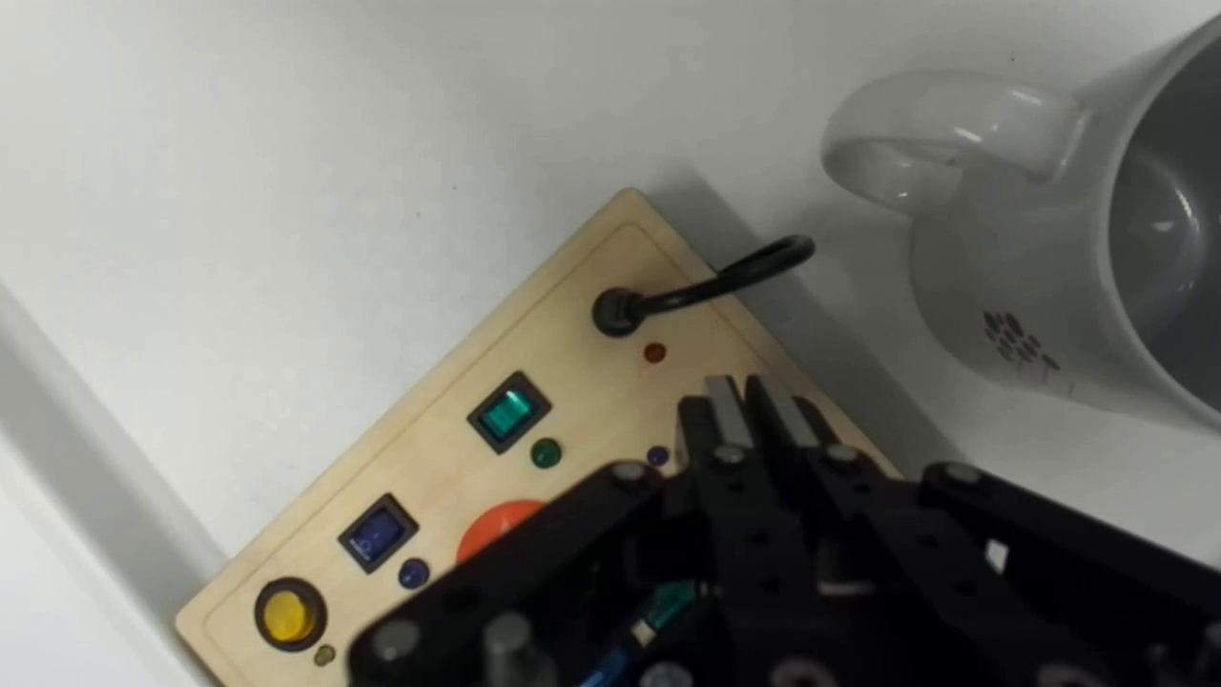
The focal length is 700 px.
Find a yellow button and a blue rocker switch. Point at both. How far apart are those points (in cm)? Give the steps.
Yellow button: at (288, 617), depth ≈ 21.1 cm
Blue rocker switch: at (378, 532), depth ≈ 20.7 cm
Difference in the image plane ≈ 3.9 cm
Depth difference = 21.1 - 20.7 = 0.4 cm
Distance = sqrt(difference in the image plane^2 + depth difference^2) = sqrt(3.9^2 + 0.4^2) = 3.9 cm
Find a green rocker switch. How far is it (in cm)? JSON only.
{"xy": [508, 412], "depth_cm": 19.8}
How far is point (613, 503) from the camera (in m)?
0.112
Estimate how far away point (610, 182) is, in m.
0.221
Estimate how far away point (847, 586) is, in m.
0.108
